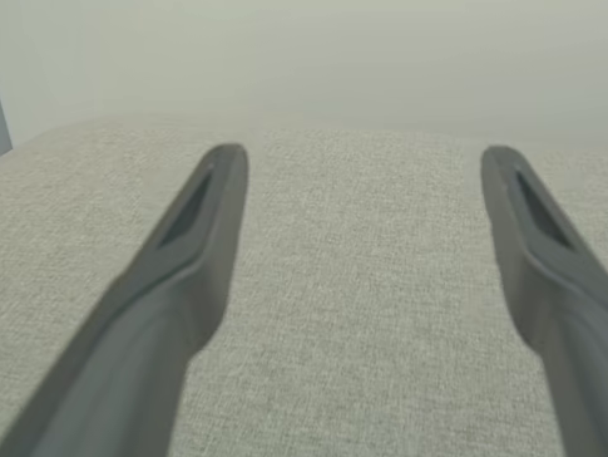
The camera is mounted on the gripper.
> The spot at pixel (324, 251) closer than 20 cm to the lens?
Nope
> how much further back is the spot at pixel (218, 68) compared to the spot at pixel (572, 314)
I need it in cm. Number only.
73.8
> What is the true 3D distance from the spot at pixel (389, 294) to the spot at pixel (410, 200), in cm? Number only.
8.9
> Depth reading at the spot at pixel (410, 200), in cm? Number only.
37.5
